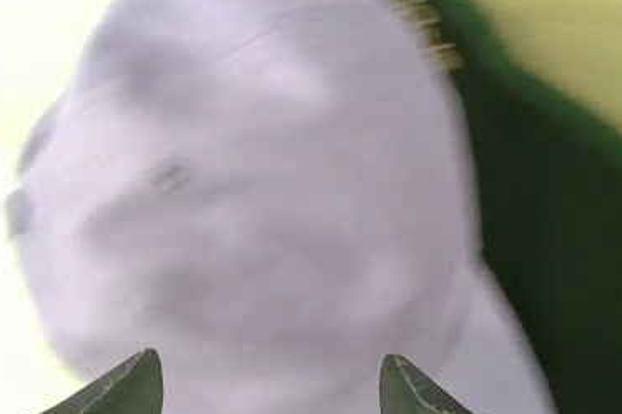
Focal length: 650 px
Q: Sweeping your eyes across the image from left to right, which do you reach first, the dark green fabric baseball cap near (581,271) or the lavender cap near (246,205)?
A: the lavender cap
Q: Which direction, right or left in the image, do you nudge the lavender cap near (246,205) to move it farther from the dark green fabric baseball cap near (581,271)?
A: left
Q: Scanning the photo from top to bottom, do you reach the dark green fabric baseball cap near (581,271) before the lavender cap near (246,205)?
A: no
